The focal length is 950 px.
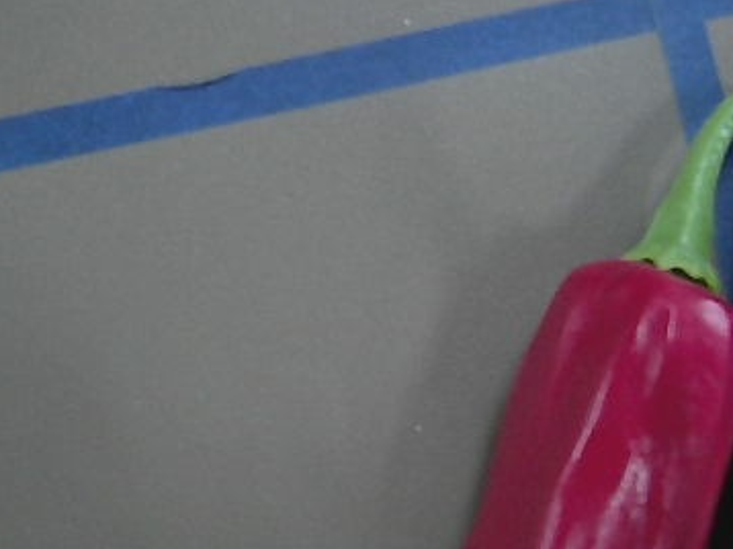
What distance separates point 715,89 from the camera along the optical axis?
0.614 ft

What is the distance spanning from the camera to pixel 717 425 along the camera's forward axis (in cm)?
14.7

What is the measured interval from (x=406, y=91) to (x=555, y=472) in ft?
0.265

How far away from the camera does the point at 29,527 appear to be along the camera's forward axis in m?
0.178

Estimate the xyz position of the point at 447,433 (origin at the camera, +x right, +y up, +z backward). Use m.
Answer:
(0.015, -0.030, -0.180)

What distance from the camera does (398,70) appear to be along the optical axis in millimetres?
187

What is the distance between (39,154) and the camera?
0.605 feet

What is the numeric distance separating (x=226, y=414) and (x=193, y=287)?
2.5 centimetres

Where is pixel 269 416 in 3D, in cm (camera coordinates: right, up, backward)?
(-1.8, -2.7, -18.0)

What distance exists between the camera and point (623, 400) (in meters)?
0.147

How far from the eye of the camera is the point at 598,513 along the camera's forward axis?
144 mm

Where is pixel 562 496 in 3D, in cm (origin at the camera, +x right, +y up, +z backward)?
(3.1, -3.5, -14.6)

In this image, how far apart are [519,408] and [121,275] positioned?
0.257ft

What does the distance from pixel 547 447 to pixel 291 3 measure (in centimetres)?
9.9

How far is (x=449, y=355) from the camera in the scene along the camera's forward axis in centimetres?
18.2

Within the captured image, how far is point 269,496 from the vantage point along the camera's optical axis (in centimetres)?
17.9

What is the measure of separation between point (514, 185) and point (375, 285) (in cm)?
3.4

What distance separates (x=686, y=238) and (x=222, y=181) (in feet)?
0.285
